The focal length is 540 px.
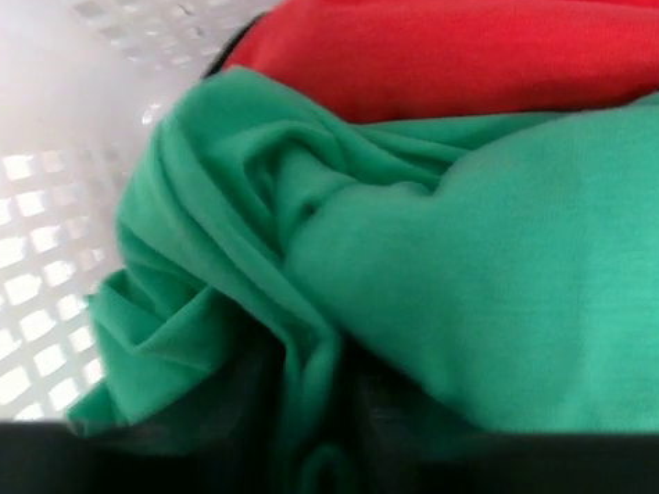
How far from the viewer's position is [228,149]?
113 millimetres

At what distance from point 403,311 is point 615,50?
6.9 centimetres

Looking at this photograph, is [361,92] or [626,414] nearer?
[626,414]

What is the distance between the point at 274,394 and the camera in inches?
4.02

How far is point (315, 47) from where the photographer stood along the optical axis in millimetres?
121

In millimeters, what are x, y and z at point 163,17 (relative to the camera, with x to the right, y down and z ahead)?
(-63, -86, 204)

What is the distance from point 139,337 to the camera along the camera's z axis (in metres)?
0.12

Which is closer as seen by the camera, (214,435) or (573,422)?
(214,435)

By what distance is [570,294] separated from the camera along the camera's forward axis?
0.09 meters

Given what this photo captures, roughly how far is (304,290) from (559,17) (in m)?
0.08

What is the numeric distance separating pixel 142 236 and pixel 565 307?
85 mm

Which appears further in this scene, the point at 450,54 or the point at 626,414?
the point at 450,54

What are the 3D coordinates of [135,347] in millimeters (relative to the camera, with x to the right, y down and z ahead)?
(-42, 22, 114)

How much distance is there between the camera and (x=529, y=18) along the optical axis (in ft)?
0.37

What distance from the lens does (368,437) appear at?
0.230ft

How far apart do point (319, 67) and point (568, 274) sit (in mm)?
68

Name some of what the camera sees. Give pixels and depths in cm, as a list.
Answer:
- red garment [479, 39]: 11.5 cm

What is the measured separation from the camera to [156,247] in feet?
0.38
